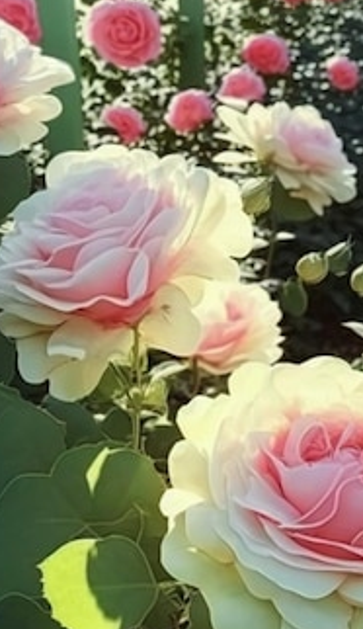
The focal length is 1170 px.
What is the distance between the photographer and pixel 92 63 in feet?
12.4

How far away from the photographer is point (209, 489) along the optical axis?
2.11ft

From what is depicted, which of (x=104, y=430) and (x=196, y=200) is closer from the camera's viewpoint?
(x=196, y=200)

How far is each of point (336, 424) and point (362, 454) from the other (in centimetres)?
3

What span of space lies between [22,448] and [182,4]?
10.5 feet

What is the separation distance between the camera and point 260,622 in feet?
1.95

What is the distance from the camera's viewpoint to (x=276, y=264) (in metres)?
3.21

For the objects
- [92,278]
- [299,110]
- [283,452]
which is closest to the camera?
[283,452]

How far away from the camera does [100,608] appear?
0.70 metres

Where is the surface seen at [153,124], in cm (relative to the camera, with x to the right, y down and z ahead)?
(-9, -58, 364)

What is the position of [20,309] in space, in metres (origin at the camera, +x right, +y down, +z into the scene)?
(-0.11, 0.00, 0.81)

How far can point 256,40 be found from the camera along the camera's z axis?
11.2 ft

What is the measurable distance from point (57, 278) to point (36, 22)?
190cm

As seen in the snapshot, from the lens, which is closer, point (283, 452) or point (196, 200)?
point (283, 452)

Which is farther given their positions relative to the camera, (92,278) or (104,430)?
(104,430)

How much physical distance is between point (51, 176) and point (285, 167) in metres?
0.58

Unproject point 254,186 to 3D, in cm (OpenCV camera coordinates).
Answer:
(8, -14, 134)

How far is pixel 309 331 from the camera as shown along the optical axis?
331 cm

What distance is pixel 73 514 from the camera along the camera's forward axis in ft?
2.58

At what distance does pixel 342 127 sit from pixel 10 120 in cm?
263

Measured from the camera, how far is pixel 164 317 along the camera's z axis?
844mm

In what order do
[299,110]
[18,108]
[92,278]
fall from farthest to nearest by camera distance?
[299,110], [18,108], [92,278]

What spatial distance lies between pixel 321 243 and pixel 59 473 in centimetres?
251
